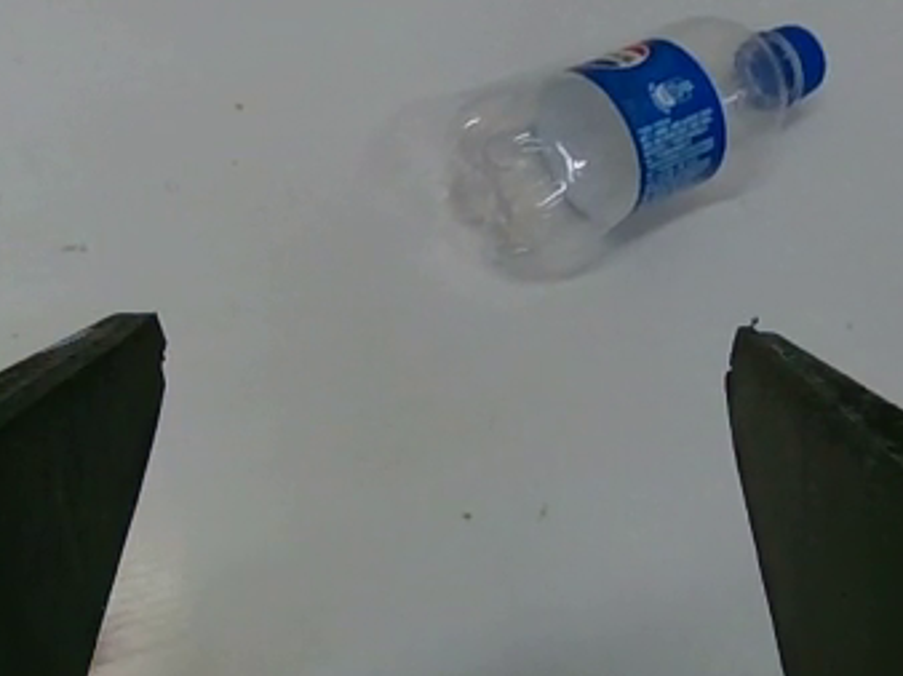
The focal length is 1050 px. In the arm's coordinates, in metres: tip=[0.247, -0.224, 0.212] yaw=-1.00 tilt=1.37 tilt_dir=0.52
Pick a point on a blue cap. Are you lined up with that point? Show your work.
Blue cap: pixel (797, 54)
Spot straight below the gripper: (286, 575)
Offset right in the image ≈ 0.172 m
Offset up in the image ≈ 0.196 m
Image right, in the arm's axes = (cos(yaw), sin(yaw)) = (cos(-1.00), sin(-1.00)) = (0.540, -0.841)
Image up, in the arm's axes = (-sin(yaw), cos(yaw)) = (0.841, 0.540)
Move = offset right × image right + offset up × image up = 0.172 × (0.540, -0.841) + 0.196 × (0.841, 0.540) = (0.258, -0.039) m
Target = tip + move = (0.247, -0.224) + (0.258, -0.039) = (0.505, -0.263) m
Length of the move = √(0.258² + (-0.039)²) = 0.261 m
Lined up (within 0.02 m)? 0.261 ≥ 0.02, so no
